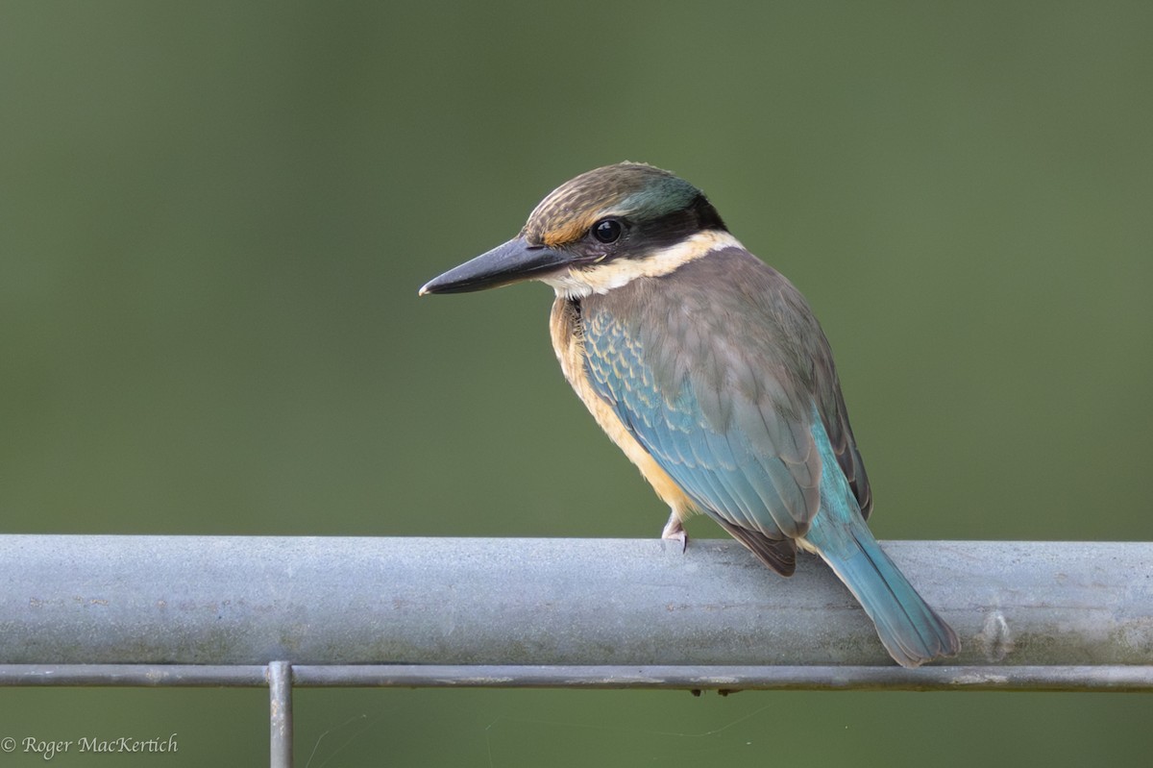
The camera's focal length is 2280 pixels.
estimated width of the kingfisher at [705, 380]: 65 millimeters.
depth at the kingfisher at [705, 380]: 616 millimeters.
